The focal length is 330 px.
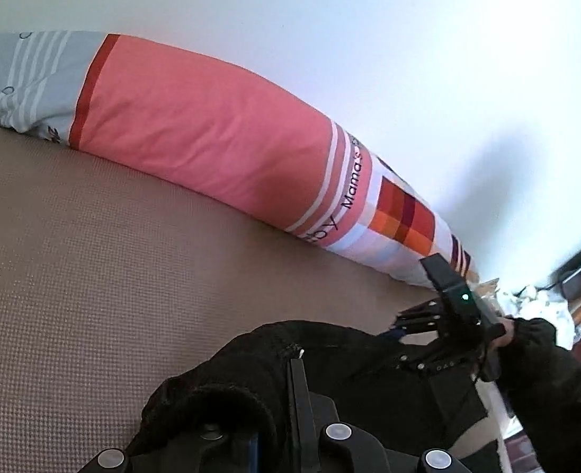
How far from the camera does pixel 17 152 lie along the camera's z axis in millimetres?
242

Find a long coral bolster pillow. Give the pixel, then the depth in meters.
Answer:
[197,120], 0.320 meters

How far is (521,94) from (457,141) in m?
0.19

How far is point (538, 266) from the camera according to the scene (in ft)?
3.53

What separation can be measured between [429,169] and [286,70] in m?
0.33

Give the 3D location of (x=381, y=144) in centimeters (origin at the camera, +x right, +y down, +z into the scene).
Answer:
(14.2, -14.7, 48.7)

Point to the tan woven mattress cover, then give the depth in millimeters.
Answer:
(22, 263), 193 millimeters

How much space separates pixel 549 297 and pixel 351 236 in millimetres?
1341

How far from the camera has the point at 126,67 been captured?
270 mm

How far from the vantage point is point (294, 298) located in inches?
15.39

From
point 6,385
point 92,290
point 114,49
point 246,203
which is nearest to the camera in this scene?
point 6,385

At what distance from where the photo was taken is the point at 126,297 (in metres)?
0.24

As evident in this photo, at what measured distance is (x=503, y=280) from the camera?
1052 millimetres

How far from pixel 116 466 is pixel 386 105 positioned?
0.49 meters

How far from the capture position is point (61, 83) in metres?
0.24

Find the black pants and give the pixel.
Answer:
(250, 374)

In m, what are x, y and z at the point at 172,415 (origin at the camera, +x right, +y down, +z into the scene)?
(-0.030, 0.046, 0.071)

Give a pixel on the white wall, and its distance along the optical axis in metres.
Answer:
[377,19], 0.345 metres

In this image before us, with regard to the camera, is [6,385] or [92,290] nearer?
[6,385]

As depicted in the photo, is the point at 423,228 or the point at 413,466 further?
the point at 423,228

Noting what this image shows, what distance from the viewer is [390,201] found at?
0.47 metres
